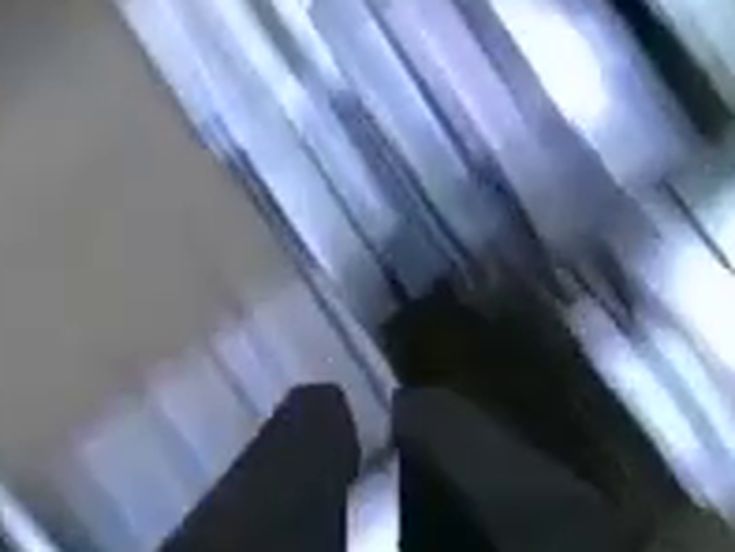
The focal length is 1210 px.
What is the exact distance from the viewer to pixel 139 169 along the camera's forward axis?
60.11 inches

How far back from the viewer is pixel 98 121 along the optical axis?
152.6cm

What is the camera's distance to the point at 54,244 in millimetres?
1520

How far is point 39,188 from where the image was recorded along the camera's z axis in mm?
1520

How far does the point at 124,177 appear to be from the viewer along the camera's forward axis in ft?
5.006

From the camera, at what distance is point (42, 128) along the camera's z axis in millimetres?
1522

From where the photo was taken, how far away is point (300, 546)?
7.4 centimetres

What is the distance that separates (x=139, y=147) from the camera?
1527 millimetres
